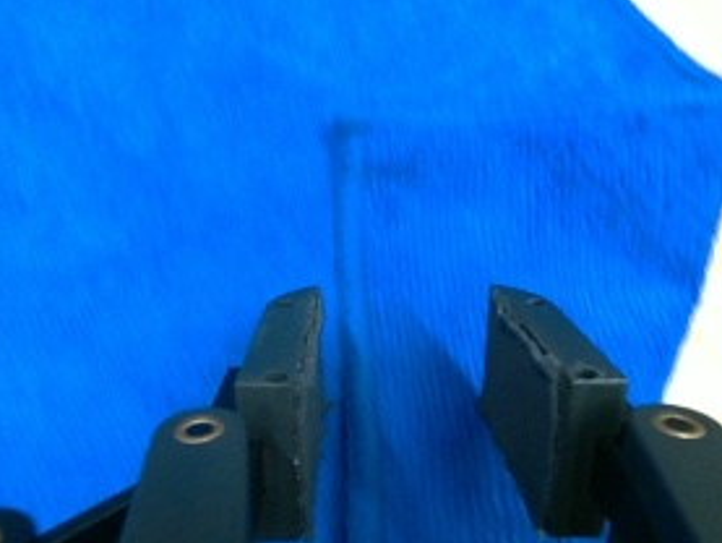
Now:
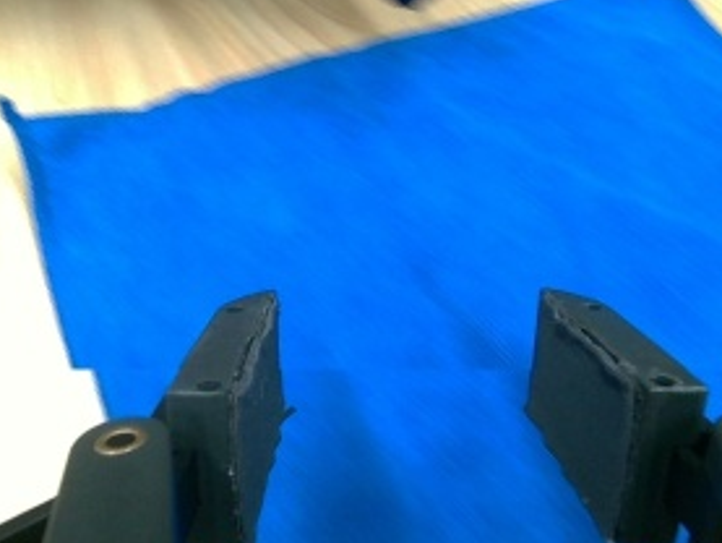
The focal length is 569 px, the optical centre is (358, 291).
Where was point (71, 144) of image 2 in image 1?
out of view
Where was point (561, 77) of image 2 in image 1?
out of view
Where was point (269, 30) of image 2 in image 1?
out of view
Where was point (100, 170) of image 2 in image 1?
out of view
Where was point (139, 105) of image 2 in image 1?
out of view
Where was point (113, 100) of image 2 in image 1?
out of view
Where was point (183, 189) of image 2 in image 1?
out of view
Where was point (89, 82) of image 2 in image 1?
out of view
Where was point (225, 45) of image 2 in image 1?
out of view
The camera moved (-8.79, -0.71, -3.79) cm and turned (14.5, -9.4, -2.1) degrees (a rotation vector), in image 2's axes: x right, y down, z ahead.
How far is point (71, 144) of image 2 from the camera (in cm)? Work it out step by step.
In image 1: out of view, so can't triangulate
Depth by eye: about 19.4 cm
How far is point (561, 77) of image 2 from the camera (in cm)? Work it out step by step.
In image 1: out of view, so can't triangulate
Depth by eye: about 23.7 cm
